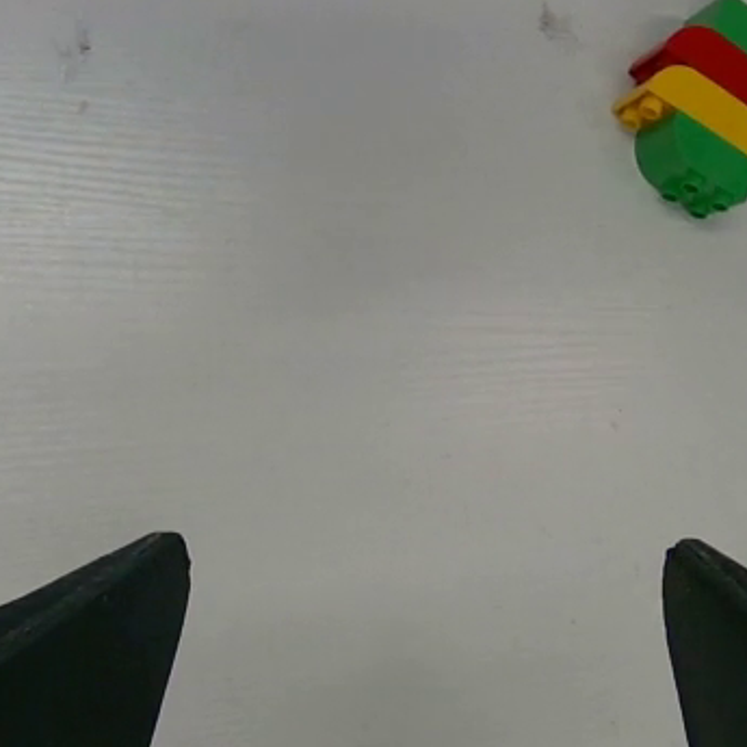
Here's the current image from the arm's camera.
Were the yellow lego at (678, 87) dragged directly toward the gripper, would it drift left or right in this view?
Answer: left
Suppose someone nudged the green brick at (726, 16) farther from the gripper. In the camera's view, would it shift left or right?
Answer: right
